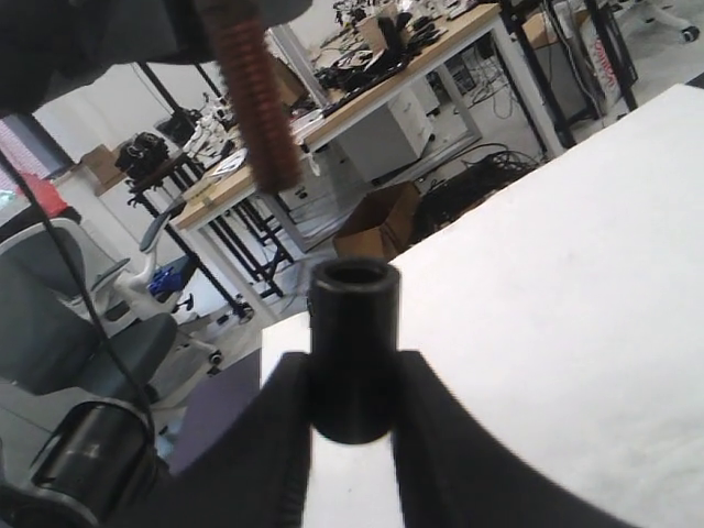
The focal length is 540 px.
what depth is the black sleeve at (352, 331) at
Give it in centimetres. Just the number. 10.2
Judging from the image, how far is point (249, 207) from the black sleeve at (352, 331)? Give it in centimetres. Just the number. 306.1
From the camera, how far is point (53, 271)? Give it in centimetres. Just the number. 223.6
